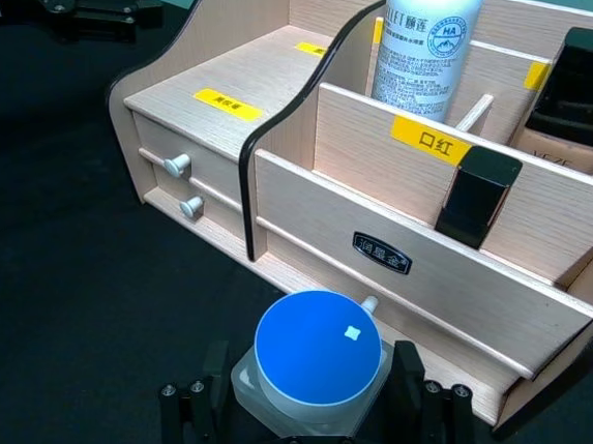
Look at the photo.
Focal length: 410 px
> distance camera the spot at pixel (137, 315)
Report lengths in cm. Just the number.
23.9
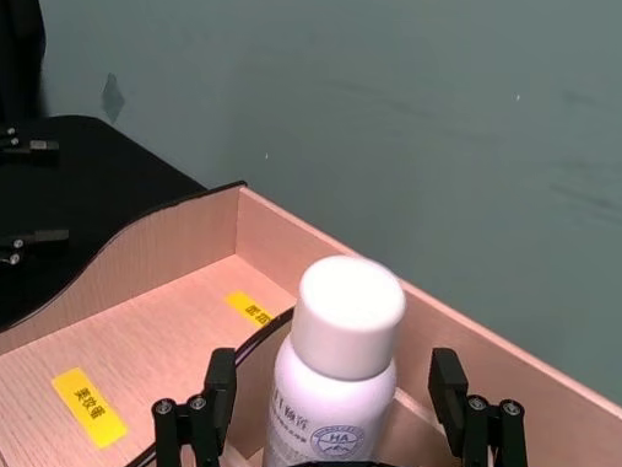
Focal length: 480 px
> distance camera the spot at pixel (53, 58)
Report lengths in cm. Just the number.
82.2
